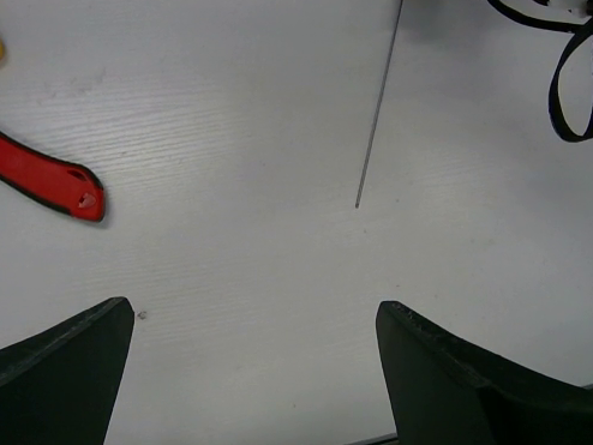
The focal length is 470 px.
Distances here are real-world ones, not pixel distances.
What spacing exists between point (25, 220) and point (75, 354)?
0.295m

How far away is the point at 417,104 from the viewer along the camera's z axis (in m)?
0.424

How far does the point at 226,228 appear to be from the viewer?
379mm

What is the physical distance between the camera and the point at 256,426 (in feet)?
1.193

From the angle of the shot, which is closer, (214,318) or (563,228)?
(214,318)

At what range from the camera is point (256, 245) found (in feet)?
1.253

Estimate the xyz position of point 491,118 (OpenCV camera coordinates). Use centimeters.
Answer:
(17.4, -9.3, 43.6)

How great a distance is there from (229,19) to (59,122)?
16.3cm

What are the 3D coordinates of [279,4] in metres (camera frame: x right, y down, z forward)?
(-0.015, -0.186, 0.411)

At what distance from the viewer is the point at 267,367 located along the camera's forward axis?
0.371 metres

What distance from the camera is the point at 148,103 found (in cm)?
37.9

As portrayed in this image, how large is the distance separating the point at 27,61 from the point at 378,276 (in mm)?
332

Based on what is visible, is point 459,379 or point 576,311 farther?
point 576,311

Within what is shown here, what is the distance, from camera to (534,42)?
454mm

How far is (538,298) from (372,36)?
27.4 cm

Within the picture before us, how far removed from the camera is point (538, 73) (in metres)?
0.451

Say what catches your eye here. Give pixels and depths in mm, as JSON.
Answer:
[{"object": "white tabletop", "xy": [228, 140], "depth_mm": 388}, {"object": "red plastic utility knife", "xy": [12, 167], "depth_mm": 335}, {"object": "thin metal rod", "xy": [381, 98], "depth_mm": 418}]
